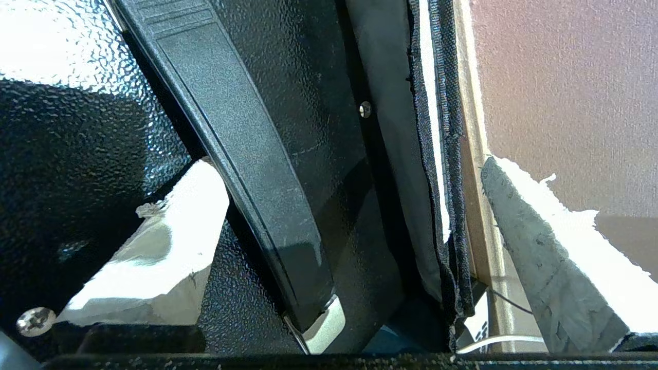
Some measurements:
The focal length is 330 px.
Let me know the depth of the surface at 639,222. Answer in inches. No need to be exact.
Close to 14 in.
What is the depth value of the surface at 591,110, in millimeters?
Somewhere near 340 mm.
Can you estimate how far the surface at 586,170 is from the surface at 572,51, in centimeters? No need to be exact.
roughly 13 cm
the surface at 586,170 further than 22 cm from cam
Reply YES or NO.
YES.
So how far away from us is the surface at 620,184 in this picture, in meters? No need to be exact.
0.35 m, roughly.
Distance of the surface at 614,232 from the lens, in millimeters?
It's about 381 mm away.
